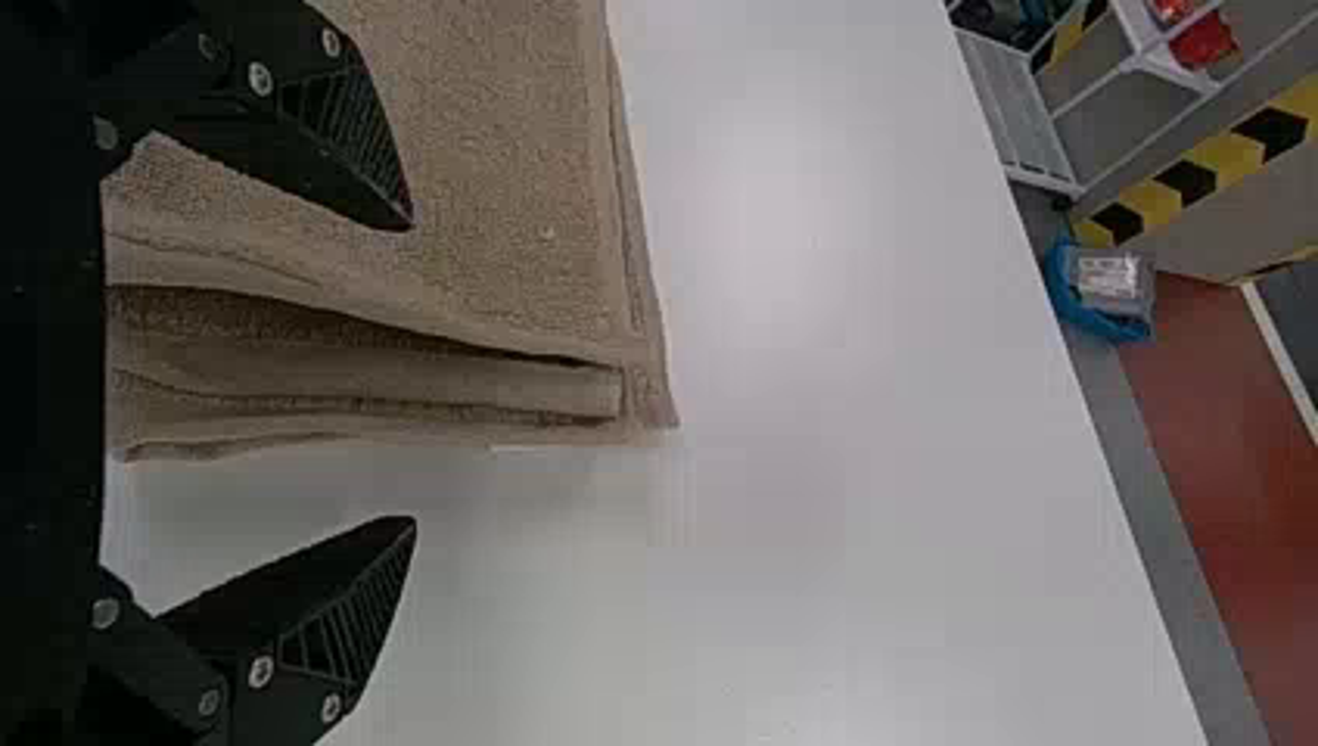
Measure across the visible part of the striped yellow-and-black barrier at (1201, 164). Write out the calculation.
Physical size ≈ 13.0 cm
Edge pixels: (1192, 149), (1218, 192)
Apparent size = √((1218 - 1192)² + (192 - 149)²) = 50 px
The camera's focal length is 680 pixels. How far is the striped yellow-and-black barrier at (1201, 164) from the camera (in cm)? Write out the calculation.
Distance = focal length · physical size / apparent size = 680 · 13.0 / 50 = 176.8 cm
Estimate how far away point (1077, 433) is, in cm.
35.5
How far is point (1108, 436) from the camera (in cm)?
174.6
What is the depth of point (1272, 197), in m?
1.821
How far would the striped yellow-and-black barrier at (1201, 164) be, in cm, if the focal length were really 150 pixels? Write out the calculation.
Distance = focal length · physical size / apparent size = 150 · 13.0 / 50 = 39.0 cm
